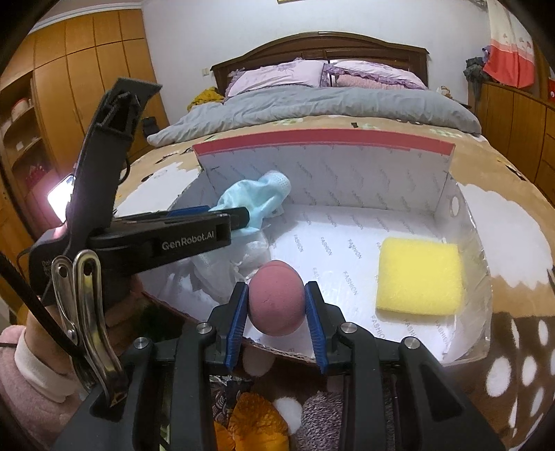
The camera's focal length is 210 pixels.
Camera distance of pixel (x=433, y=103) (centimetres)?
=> Around 54.5 centimetres.
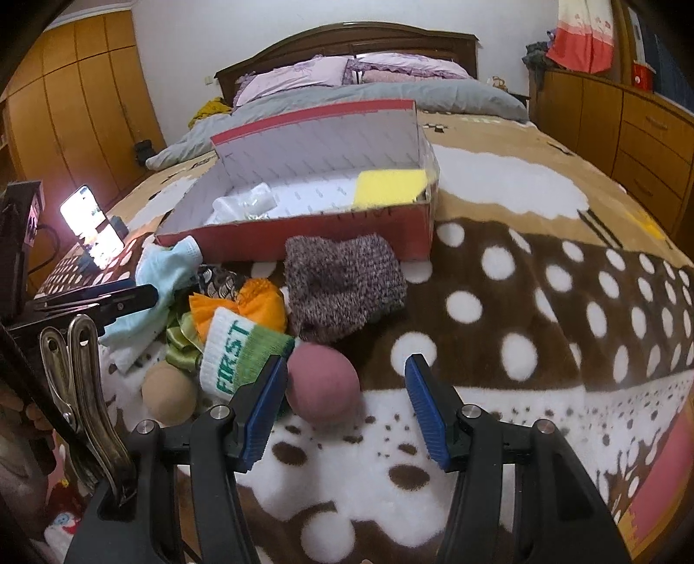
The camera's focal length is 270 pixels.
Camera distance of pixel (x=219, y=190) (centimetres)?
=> Around 33.0 centimetres.
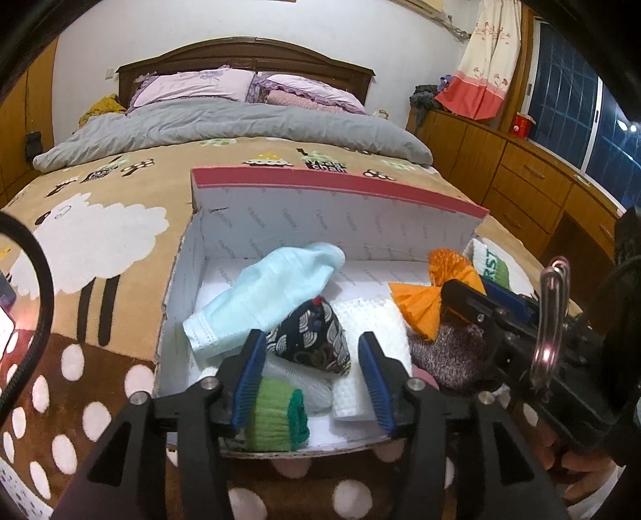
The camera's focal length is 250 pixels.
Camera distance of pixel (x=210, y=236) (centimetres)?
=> Around 19.5 centimetres.
